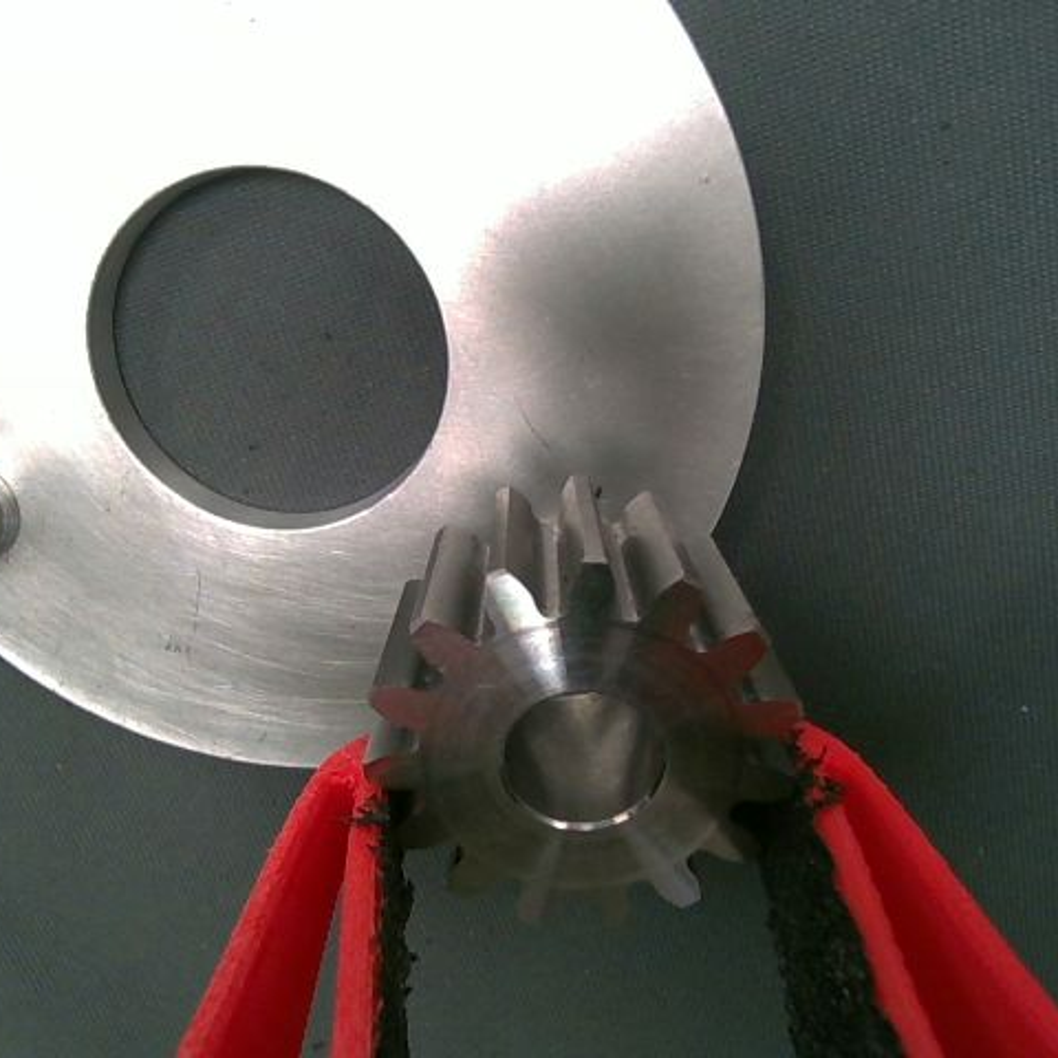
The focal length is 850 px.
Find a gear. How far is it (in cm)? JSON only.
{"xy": [580, 699], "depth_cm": 8.0}
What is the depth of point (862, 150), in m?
0.111
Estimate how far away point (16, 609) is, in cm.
13.2
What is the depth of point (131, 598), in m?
0.131
